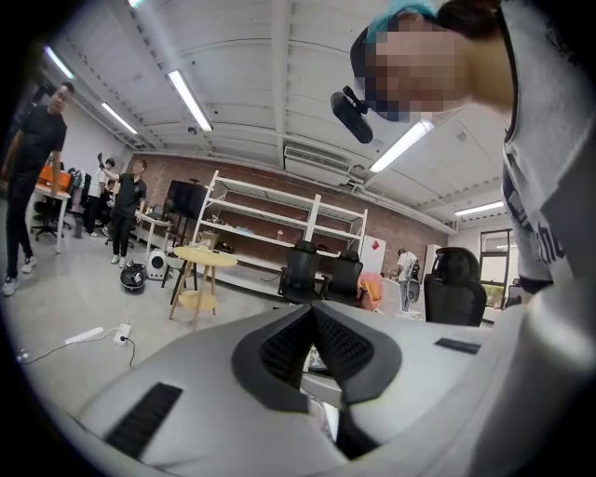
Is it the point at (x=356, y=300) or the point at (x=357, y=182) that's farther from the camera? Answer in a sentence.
The point at (x=357, y=182), it's more distant.
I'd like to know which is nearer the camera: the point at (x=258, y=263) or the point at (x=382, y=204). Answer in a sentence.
That's the point at (x=258, y=263).
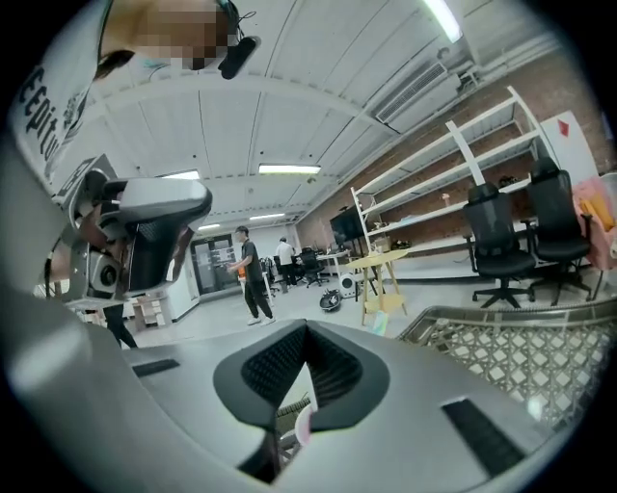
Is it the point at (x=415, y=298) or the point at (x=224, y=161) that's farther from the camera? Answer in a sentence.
The point at (x=224, y=161), it's more distant.
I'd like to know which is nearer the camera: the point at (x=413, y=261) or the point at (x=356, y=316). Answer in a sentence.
That's the point at (x=356, y=316).
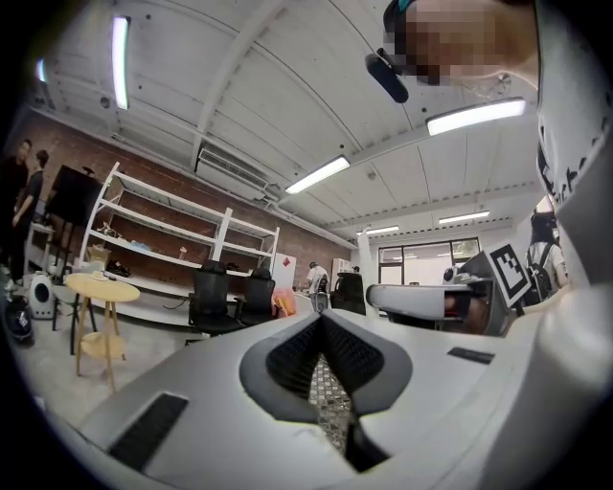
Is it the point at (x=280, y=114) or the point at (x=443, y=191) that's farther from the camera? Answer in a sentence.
The point at (x=443, y=191), it's more distant.
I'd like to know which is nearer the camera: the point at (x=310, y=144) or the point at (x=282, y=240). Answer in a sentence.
That's the point at (x=310, y=144).
